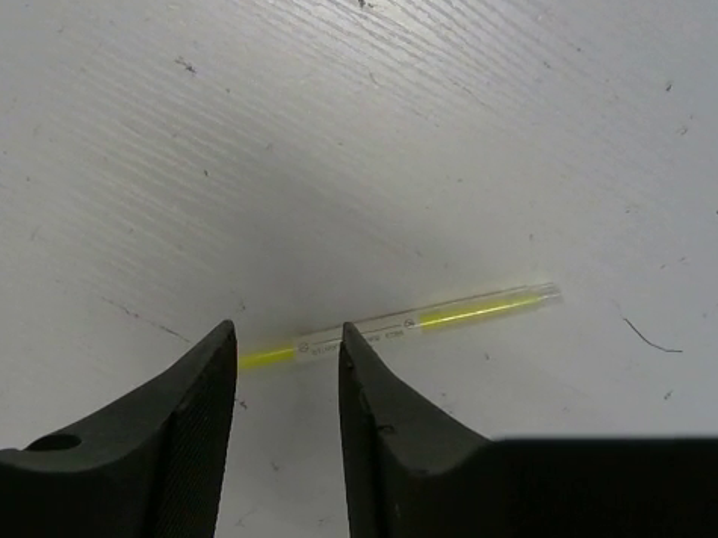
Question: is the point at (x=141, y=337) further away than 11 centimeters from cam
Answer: yes

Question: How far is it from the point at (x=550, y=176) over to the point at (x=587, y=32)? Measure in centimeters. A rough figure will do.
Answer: 5 centimeters

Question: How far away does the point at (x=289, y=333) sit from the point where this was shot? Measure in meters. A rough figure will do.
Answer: 0.23 meters

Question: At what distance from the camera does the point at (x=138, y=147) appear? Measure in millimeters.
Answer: 204 millimeters

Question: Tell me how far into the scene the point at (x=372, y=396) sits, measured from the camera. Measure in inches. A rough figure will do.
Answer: 4 inches

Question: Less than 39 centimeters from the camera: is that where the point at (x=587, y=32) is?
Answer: yes

